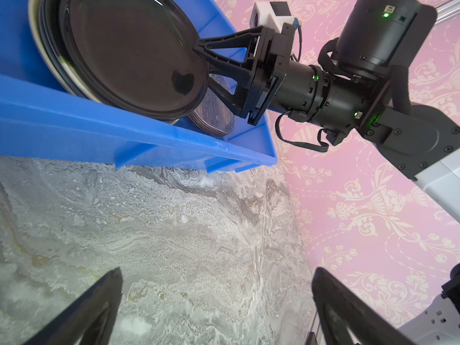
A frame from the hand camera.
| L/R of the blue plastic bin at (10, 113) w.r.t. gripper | left |
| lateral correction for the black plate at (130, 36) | left |
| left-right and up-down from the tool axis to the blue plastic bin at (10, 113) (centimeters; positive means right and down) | (-7.9, -7.1) |
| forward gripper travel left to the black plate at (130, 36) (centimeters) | 17.2 |
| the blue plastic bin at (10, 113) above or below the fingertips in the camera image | above |
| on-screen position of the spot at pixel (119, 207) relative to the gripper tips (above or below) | above |
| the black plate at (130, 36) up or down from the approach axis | up |
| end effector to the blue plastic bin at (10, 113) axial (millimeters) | 13 |
